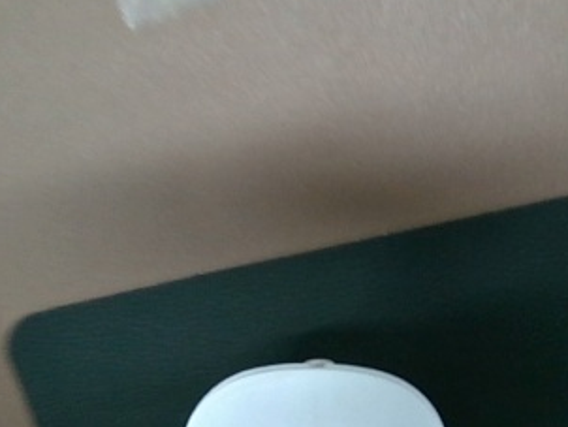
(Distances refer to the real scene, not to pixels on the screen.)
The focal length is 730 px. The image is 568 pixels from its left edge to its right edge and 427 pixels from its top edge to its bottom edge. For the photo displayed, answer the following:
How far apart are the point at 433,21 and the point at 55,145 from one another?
9.6cm

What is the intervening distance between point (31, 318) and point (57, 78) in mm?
62

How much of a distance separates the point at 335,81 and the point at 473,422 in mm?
95

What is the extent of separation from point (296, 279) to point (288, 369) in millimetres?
42

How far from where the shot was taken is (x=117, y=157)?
18.6cm

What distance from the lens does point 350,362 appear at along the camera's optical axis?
18.8cm

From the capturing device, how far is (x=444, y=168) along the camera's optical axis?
0.178 m

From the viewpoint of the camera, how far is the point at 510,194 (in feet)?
0.583

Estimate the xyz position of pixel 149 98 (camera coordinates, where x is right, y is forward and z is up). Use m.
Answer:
(-0.032, 0.183, 0.027)

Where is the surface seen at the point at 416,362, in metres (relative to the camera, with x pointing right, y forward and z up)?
(0.035, 0.186, -0.039)

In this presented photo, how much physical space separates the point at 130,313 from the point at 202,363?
23 millimetres

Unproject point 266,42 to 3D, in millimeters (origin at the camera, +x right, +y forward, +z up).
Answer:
(-4, 178, 40)

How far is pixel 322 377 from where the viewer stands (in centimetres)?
14.6

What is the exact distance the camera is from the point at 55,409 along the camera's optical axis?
0.199m

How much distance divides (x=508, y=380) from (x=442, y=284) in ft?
0.105

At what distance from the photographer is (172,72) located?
0.593ft

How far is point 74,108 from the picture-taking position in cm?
18.5

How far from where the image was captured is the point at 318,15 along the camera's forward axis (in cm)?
17.5
